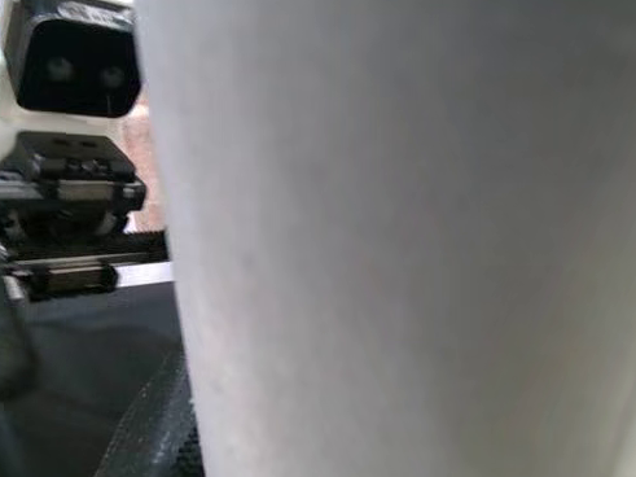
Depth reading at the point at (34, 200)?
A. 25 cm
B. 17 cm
B
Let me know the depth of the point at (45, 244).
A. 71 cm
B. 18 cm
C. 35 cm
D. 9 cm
B
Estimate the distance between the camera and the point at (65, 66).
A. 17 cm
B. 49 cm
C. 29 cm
A
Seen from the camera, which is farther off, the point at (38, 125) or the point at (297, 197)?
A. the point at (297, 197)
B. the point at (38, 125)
B
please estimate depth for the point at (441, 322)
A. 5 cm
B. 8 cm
A
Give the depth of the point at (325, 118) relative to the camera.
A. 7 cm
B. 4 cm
B
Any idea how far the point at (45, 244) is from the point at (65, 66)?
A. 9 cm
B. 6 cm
B
